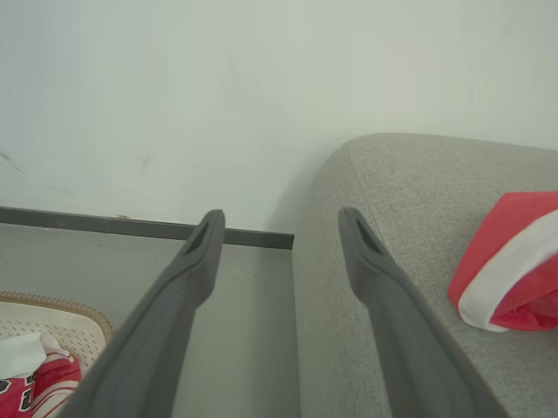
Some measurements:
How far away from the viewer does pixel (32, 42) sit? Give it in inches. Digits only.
14.3
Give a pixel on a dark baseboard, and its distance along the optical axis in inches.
(68, 220), 23.1 inches
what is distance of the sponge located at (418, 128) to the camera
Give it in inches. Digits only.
not in the image
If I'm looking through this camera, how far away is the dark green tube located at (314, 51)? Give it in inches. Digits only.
not found
